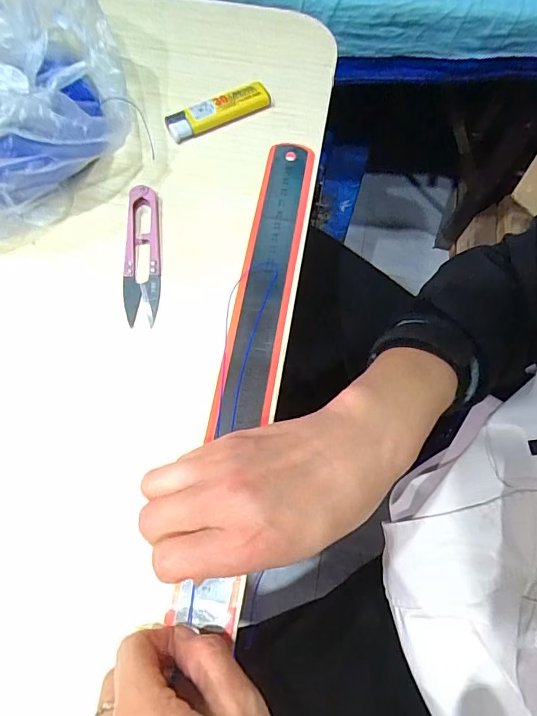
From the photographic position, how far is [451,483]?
0.330m

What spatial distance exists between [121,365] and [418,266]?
72.0 cm

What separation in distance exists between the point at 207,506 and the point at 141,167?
25.6cm

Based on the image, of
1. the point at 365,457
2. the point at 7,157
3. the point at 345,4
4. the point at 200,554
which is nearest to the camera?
the point at 200,554

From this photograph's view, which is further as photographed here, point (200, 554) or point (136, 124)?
point (136, 124)

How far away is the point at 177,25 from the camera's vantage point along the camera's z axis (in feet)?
1.257

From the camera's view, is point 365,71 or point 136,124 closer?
point 136,124

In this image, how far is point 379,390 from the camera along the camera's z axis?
239 millimetres

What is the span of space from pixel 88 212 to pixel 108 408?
138 mm

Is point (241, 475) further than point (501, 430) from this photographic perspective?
No

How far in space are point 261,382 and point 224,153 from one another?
0.603ft

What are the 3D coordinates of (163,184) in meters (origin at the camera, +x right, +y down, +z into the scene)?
(-0.076, -0.125, 0.321)

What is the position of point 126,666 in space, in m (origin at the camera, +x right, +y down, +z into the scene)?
(-0.059, 0.127, 0.184)

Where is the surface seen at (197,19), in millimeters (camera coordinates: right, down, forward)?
(-61, -294, 384)

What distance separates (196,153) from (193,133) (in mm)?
16

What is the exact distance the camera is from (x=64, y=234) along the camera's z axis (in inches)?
12.07

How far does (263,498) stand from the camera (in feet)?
0.634

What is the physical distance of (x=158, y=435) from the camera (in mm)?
298

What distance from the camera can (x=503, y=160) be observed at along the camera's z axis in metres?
0.713

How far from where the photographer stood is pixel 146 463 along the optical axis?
29.3 cm

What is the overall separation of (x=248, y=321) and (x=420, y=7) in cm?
43.0

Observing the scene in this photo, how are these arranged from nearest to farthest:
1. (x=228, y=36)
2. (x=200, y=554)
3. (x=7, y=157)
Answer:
(x=200, y=554) → (x=7, y=157) → (x=228, y=36)

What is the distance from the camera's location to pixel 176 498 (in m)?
0.205
